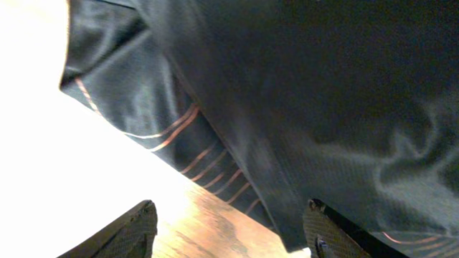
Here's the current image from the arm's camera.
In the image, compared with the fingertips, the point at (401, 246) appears lower.
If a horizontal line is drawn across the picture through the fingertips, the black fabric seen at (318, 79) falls above it.
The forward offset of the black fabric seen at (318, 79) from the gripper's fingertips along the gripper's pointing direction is 0.04 m.
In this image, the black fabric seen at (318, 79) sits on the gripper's right.
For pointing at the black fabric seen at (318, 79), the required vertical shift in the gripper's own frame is up.
